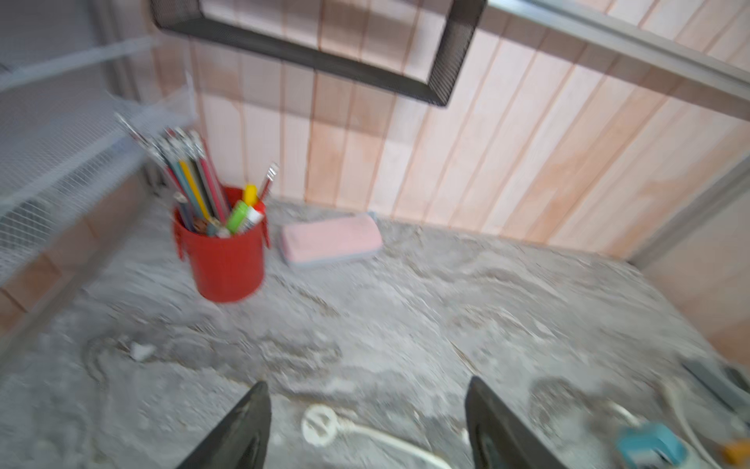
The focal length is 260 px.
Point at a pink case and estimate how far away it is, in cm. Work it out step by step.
Location: (347, 238)
Endpoints: (281, 248), (379, 233)
Span in the image = sqrt((379 - 281)**2 + (248 - 233)**2) = 99 px
Physical span ~ 16.3 cm
Depth = focal length * physical span / span in the image = 260 * 16.3 / 99 = 42.8 cm
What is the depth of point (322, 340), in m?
0.345
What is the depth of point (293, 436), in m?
0.269
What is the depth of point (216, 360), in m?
0.300
